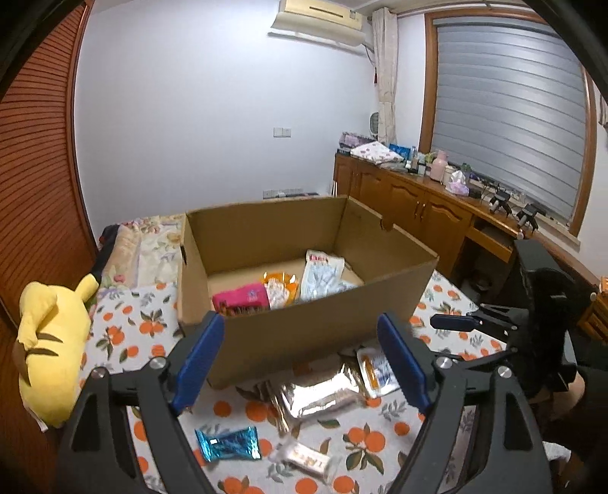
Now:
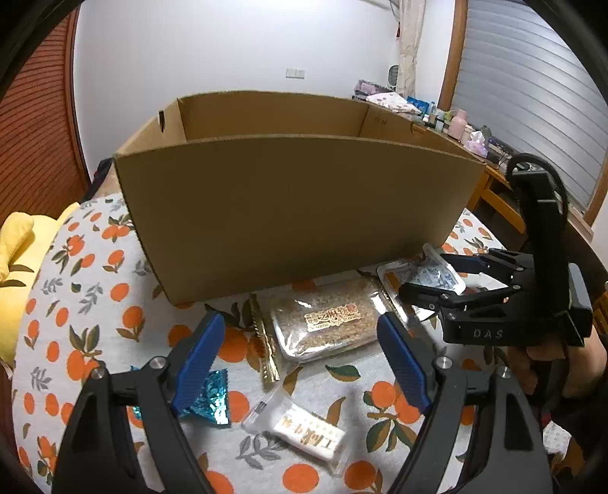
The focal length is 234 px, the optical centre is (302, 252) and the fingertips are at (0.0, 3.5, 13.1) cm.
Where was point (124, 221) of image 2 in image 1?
[156, 318]
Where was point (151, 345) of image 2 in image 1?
[202, 416]
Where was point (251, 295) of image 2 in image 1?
[266, 380]
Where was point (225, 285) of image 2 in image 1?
[247, 370]
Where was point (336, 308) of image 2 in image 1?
[323, 385]
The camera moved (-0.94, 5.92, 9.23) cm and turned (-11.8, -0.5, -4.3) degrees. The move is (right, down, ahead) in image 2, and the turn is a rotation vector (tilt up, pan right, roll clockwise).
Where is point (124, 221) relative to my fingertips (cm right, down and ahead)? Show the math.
In image 1: (156, 318)
Lens distortion: too large to triangulate
Depth ≈ 22.6 cm
Right of the camera ≈ -21.9 cm
Down from the camera ≈ -3.8 cm
From the fingertips = (right, down, depth) − fingertips = (-21.9, -3.8, 22.6) − (0.0, 3.5, 13.1) = (-21.9, -7.3, 9.5) cm
Between the fingers? no
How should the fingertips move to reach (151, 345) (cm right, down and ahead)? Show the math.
In image 1: (202, 416)
Lens distortion: too large to triangulate
Depth ≈ 13.5 cm
Right of the camera ≈ -11.0 cm
Down from the camera ≈ 6.8 cm
From the fingertips = (right, down, depth) − fingertips = (-11.0, 6.8, 13.5) − (0.0, 3.5, 13.1) = (-11.0, 3.3, 0.4) cm
Between the fingers? no
